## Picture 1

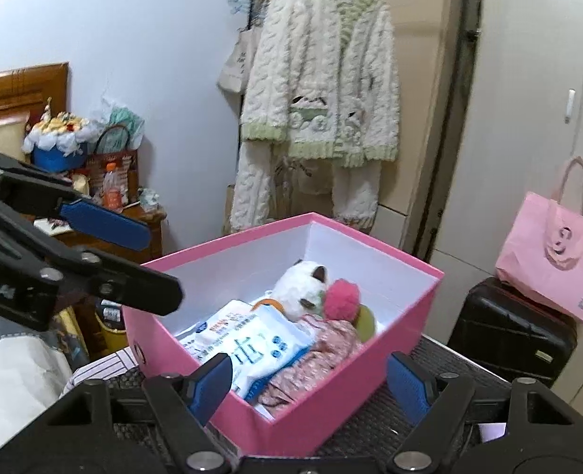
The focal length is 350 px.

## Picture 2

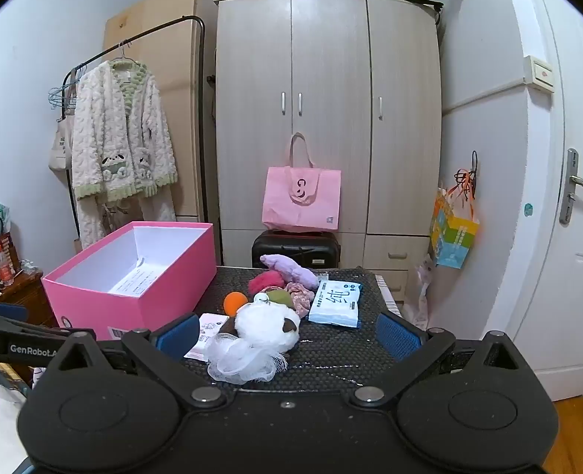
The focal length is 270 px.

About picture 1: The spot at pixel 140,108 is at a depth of 1280mm.
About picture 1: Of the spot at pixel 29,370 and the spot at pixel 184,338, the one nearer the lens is the spot at pixel 184,338.
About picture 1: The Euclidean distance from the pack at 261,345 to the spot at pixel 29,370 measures 576mm.
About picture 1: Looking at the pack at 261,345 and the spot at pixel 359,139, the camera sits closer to the pack at 261,345.
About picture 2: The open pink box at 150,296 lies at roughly 303mm from the camera.
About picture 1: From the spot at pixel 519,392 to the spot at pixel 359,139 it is 1162mm.
